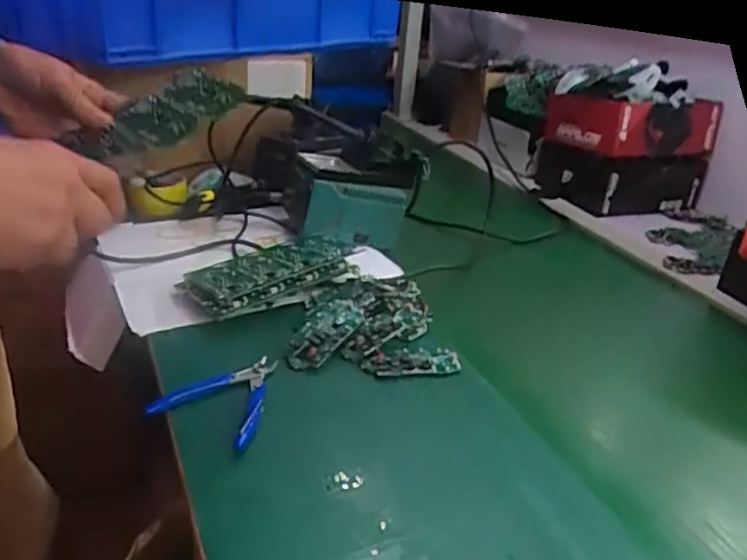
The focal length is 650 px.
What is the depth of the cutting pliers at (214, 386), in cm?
59.8
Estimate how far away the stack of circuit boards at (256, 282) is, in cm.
77.7
